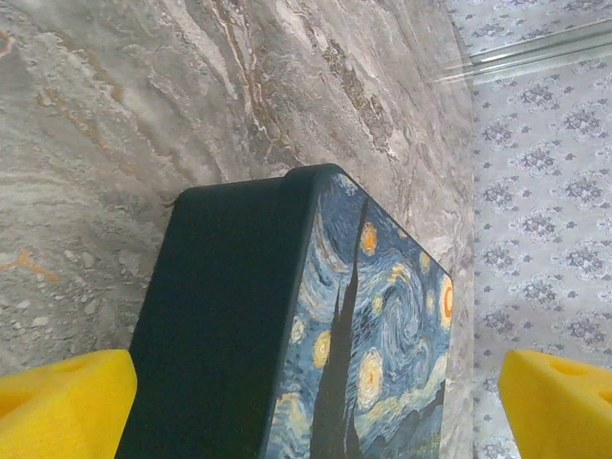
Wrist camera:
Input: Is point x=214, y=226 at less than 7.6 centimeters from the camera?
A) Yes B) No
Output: B)
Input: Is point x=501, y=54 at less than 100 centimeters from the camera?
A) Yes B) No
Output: A)
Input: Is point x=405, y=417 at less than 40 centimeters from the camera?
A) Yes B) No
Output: A)
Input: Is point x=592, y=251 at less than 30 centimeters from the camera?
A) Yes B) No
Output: B)
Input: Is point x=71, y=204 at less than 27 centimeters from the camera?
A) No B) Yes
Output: B)
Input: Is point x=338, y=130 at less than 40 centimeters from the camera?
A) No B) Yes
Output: B)
